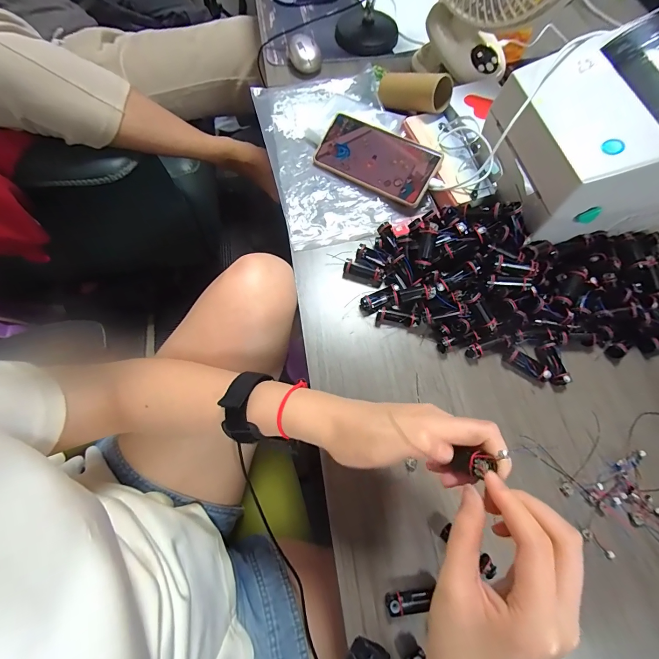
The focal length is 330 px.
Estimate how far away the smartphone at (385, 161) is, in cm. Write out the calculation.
Edge pixels: (324, 136), (429, 182)
True size across the line of sight ≈ 15.3 cm
Size in the image = sqrt((429 - 324)^2 + (182 - 136)^2) = 115 px
Depth = focal length * true size / size in the image = 330 * 15.3 / 115 = 43.9 cm
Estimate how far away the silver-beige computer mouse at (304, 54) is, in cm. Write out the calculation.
Edge pixels: (304, 34), (305, 75)
True size across the line of sight ≈ 6.7 cm
Size in the image = sqrt((305 - 304)^2 + (75 - 34)^2) = 41 px
Depth = focal length * true size / size in the image = 330 * 6.7 / 41 = 53.9 cm
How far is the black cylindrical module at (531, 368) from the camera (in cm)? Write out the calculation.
Edge pixels: (508, 354), (549, 379)
True size across the line of sight ≈ 5.3 cm
Size in the image = sqrt((549 - 508)^2 + (379 - 354)^2) = 48 px
Depth = focal length * true size / size in the image = 330 * 5.3 / 48 = 36.4 cm
